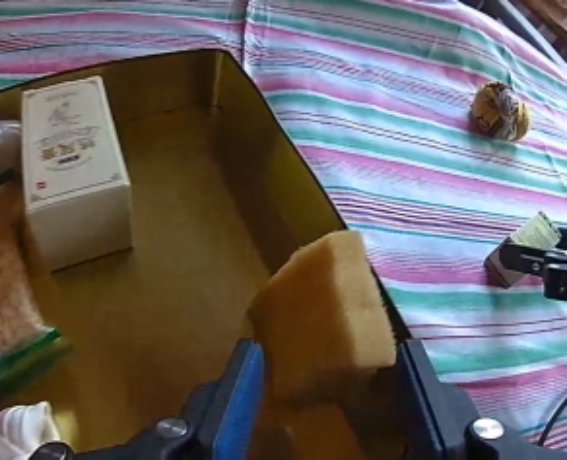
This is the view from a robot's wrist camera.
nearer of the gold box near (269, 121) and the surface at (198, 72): gold box near (269, 121)
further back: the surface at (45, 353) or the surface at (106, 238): surface at (106, 238)
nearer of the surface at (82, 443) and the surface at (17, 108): surface at (82, 443)
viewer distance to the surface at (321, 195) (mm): 203
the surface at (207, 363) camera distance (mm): 196
